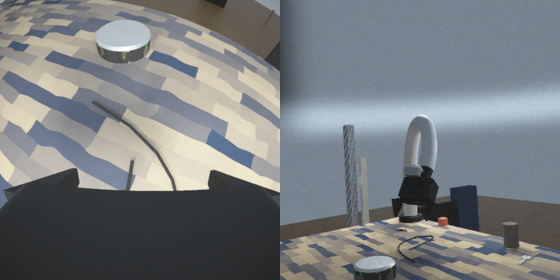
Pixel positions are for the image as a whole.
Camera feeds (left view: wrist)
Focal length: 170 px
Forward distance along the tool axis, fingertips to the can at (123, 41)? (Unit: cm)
Around 14.4 cm to go.

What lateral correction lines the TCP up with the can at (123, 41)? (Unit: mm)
Should be 29 mm to the left.

